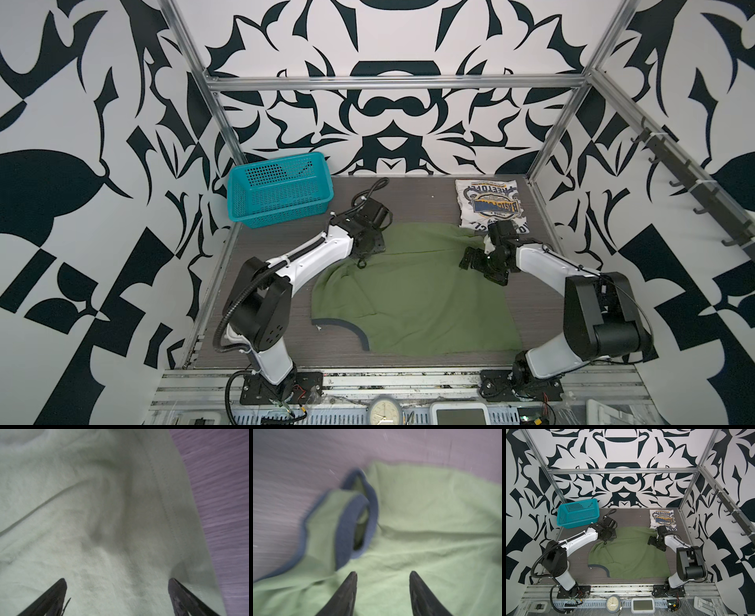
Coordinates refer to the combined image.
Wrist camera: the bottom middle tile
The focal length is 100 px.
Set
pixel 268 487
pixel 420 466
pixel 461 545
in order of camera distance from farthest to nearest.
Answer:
pixel 461 545 → pixel 420 466 → pixel 268 487

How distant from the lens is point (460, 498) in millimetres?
215

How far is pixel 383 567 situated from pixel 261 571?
19.0cm

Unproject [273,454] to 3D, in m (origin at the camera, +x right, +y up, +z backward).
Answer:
(-0.155, 0.095, -0.158)

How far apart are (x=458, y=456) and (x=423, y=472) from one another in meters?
0.090

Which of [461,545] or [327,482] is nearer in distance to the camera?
[327,482]

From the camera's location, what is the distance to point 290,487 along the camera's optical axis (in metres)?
0.165

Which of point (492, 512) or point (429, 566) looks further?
point (492, 512)

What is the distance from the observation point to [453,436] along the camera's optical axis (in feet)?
0.673

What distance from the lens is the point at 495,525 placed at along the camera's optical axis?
23.9 cm

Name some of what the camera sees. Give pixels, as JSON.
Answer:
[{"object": "strap", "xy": [324, 519]}]

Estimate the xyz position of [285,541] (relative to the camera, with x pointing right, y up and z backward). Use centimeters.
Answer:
(-14.5, -2.8, -16.9)

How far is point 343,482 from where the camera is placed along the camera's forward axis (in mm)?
176

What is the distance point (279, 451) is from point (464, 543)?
374mm

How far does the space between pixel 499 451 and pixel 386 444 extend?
273mm

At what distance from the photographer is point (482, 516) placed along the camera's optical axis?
22.9 centimetres

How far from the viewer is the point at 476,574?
237 mm

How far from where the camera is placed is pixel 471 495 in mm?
220
